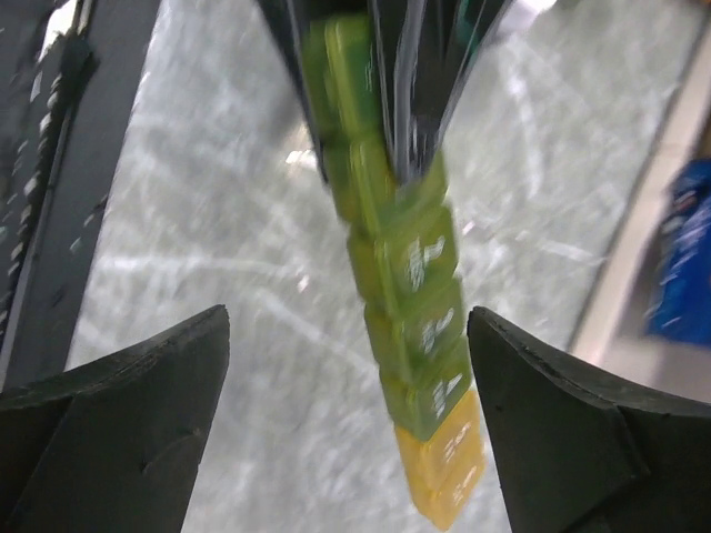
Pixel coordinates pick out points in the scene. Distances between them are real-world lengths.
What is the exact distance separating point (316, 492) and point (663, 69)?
490 mm

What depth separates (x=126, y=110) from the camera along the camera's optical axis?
10.51 inches

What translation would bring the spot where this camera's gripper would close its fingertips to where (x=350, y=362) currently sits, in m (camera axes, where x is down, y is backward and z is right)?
(0.058, -0.190, -0.005)

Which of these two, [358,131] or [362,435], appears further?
[362,435]

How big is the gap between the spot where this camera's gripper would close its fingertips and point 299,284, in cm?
17.2

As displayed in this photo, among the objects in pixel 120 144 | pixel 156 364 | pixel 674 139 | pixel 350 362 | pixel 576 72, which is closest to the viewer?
pixel 156 364

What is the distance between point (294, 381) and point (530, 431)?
0.25 metres

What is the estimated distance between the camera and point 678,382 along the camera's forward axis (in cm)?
43.9

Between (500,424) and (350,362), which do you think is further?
(350,362)

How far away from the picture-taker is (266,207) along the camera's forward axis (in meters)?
0.30

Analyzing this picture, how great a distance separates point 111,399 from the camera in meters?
0.08

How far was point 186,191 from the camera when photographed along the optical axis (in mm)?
282

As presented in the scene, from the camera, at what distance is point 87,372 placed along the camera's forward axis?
0.294 ft

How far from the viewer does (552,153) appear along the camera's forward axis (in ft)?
1.24

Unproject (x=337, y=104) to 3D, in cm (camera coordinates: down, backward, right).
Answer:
(-4.2, -11.5, -0.7)

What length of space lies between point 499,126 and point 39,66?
31.4 centimetres

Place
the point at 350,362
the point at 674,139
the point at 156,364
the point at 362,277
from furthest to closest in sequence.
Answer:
the point at 674,139 → the point at 350,362 → the point at 362,277 → the point at 156,364

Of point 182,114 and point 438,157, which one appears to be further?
point 182,114

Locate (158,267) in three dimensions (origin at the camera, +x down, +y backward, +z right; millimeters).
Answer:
(2, -282, -133)

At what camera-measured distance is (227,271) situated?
29.8 cm

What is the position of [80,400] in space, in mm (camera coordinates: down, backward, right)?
(23, -74, -48)

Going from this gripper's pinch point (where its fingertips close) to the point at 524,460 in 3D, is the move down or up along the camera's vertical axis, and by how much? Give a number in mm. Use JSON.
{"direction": "down", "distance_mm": 26}

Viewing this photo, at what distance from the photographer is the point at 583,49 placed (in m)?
0.37

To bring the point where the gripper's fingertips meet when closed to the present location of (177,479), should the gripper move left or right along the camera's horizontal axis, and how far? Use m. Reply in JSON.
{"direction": "left", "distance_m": 0.042}

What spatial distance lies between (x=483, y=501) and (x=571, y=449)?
1.287 feet

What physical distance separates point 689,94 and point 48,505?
52.6 centimetres

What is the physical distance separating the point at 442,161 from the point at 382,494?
321mm
